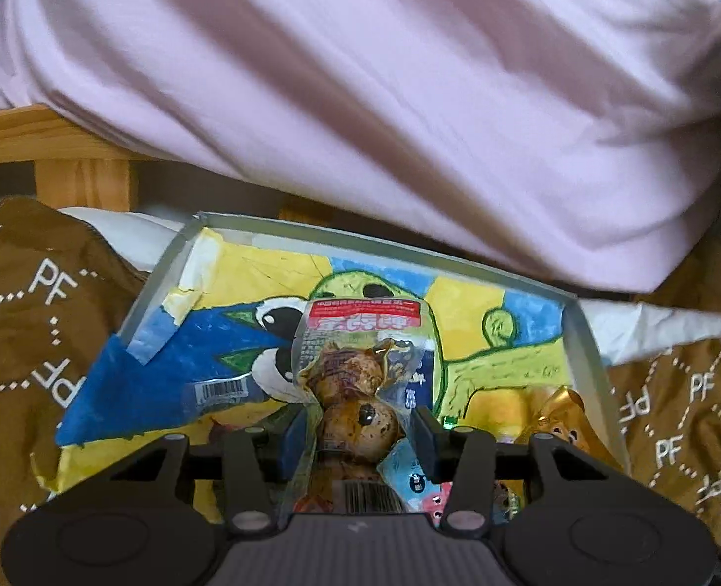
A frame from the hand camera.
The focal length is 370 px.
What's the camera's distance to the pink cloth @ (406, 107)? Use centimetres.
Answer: Roughly 22.6 centimetres
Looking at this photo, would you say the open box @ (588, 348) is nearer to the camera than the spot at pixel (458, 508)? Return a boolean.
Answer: False
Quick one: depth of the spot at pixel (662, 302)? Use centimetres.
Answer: Roughly 34.2 centimetres
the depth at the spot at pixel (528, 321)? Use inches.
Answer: Roughly 11.9 inches
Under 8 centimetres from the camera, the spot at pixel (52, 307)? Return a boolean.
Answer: False
